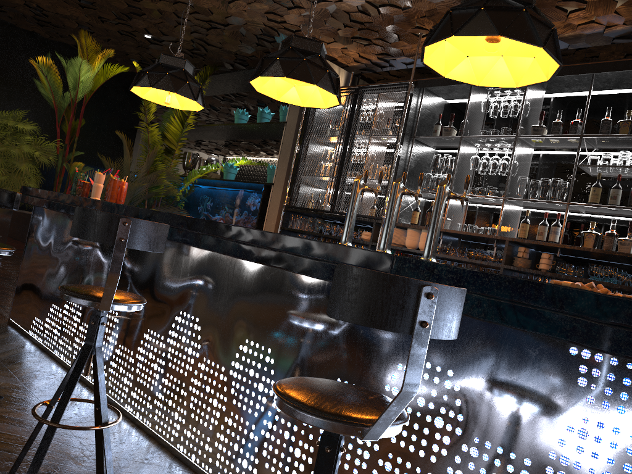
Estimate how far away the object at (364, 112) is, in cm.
659.6
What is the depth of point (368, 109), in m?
6.325
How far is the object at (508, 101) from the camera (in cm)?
512.6
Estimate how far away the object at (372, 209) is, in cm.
617.3
